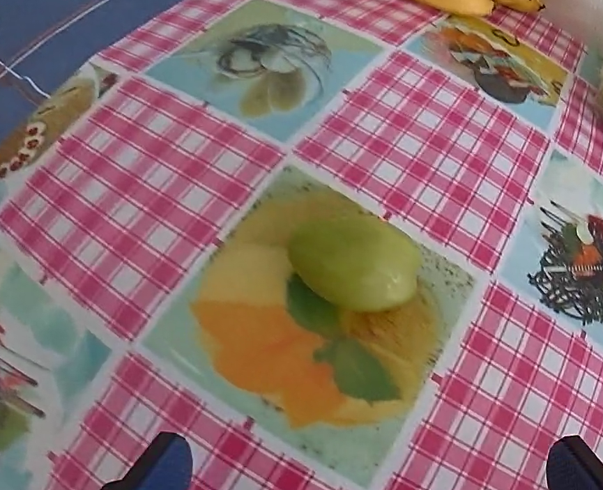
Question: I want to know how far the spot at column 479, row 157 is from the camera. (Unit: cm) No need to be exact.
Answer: 23 centimeters

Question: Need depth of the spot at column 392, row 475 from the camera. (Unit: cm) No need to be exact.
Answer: 15 centimeters

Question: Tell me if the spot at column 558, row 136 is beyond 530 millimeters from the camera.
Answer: nope

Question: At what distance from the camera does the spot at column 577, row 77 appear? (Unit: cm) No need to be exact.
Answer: 30 centimeters

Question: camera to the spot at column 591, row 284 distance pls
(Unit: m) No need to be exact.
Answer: 0.20 meters

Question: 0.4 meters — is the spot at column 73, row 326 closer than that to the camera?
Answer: yep

